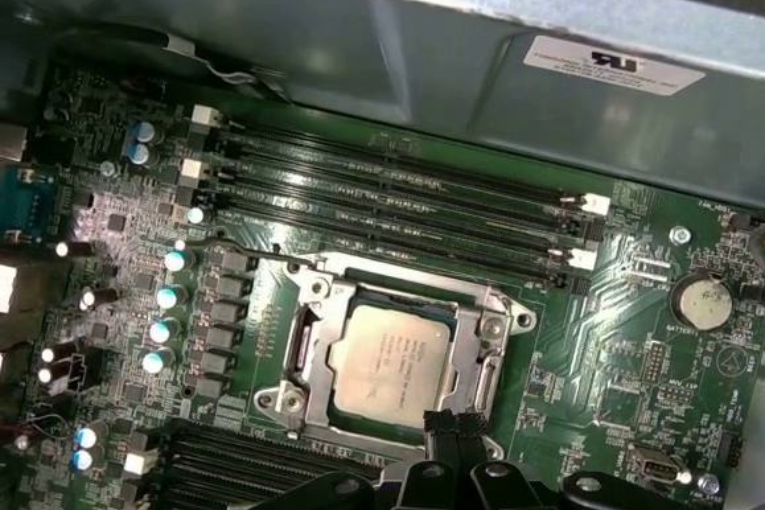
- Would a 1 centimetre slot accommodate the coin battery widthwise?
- No
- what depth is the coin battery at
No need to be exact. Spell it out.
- Twenty centimetres
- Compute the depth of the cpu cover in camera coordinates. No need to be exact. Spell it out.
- Twenty centimetres
